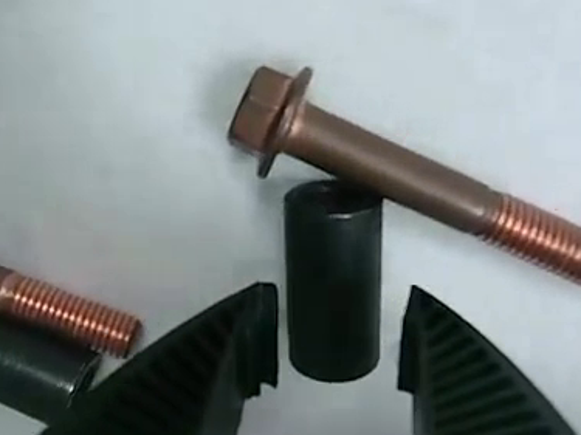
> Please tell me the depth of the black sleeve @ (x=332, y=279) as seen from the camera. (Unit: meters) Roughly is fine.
Its depth is about 0.13m.
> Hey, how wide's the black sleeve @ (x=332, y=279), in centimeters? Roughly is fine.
The black sleeve @ (x=332, y=279): about 2cm.
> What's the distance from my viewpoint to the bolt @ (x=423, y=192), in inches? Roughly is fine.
Looks like 5in.
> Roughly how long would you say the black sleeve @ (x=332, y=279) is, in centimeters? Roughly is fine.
Around 4cm, longest side.
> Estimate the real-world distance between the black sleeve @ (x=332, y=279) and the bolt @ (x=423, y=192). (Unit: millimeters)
Just about 23mm.
